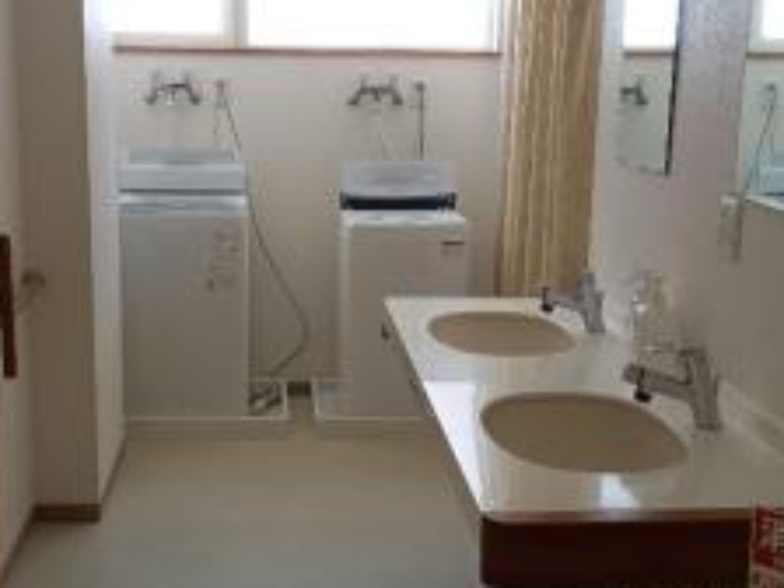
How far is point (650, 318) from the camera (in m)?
2.72
